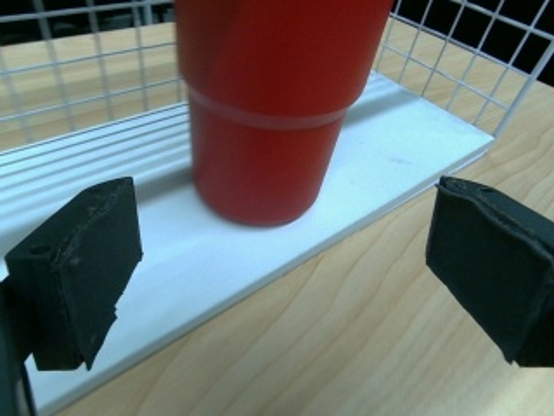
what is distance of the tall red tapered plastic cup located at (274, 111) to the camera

141mm

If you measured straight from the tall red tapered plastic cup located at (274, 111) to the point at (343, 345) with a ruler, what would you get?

109mm

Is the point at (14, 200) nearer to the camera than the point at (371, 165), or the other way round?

The point at (14, 200)

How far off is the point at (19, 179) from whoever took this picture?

195mm

